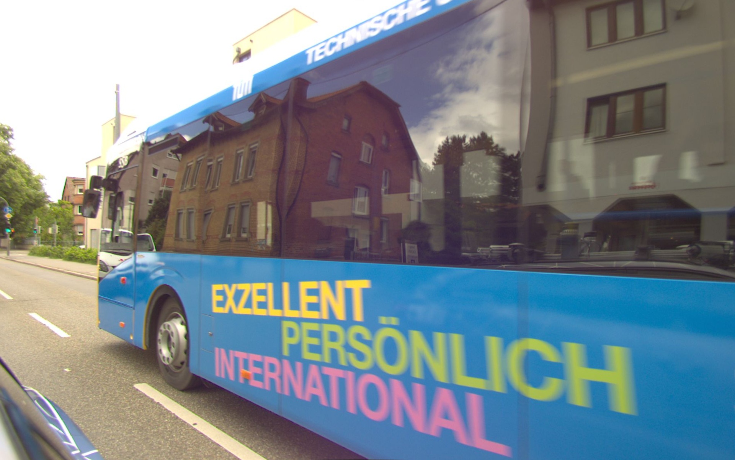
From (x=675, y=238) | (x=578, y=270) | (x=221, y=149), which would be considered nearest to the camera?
(x=675, y=238)

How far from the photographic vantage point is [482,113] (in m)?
2.61

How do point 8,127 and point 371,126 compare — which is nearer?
point 371,126

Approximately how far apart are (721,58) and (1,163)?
69918 millimetres

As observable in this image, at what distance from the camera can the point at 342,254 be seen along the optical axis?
4535mm

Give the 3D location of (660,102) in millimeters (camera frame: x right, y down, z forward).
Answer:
(2321, -952, 2964)

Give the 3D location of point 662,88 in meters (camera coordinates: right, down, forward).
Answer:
(2.30, -1.04, 2.92)

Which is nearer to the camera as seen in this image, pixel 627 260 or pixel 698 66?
pixel 627 260

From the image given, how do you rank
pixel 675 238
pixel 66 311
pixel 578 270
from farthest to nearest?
pixel 66 311
pixel 578 270
pixel 675 238

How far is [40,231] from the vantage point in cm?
4660

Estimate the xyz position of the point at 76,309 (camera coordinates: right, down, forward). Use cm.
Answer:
(-636, 173, 850)

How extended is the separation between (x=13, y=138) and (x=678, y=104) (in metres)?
74.6

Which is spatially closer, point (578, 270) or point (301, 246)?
point (301, 246)

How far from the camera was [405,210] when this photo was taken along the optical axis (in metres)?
2.01

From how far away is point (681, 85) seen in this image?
243cm

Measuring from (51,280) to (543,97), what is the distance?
61.4 feet

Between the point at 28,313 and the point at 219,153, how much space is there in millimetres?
6782

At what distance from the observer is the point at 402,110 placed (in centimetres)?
208

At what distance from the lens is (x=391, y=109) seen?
2.08 metres

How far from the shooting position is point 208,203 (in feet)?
13.3

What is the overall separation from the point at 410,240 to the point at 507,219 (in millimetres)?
636

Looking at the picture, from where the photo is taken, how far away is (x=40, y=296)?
1049 centimetres

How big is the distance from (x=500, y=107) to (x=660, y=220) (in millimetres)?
1162
